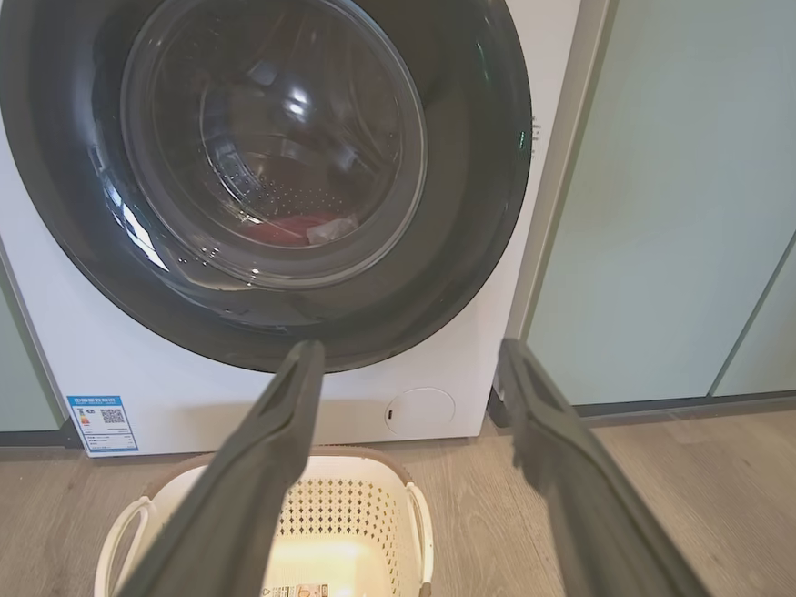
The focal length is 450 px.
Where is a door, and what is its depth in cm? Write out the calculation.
Location: (481, 167)
Endpoints: (22, 179), (526, 179)
Apparent size = 526 - 22 = 504 px
Actual size: about 49.6 cm
Depth = focal length * actual size / apparent size = 450 * 49.6 / 504 = 44.3 cm
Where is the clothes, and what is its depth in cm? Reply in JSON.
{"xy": [290, 230], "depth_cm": 54.4}
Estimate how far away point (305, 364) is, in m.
0.100
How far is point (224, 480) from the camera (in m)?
0.072
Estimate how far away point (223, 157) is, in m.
0.500
